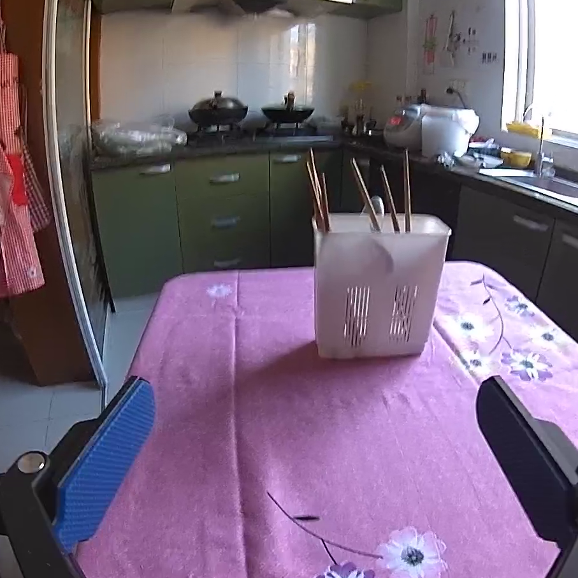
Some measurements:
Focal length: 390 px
To put the white slotted utensil holder located at x=378, y=285 at the purple flowered cloth located at x=351, y=447, which way in the frame must it move? Answer with up or down. Down
width of the white slotted utensil holder located at x=378, y=285 less than 30cm? Yes
Move the white slotted utensil holder located at x=378, y=285, not the camera: which way, horizontally, gets it centred in the image? Left
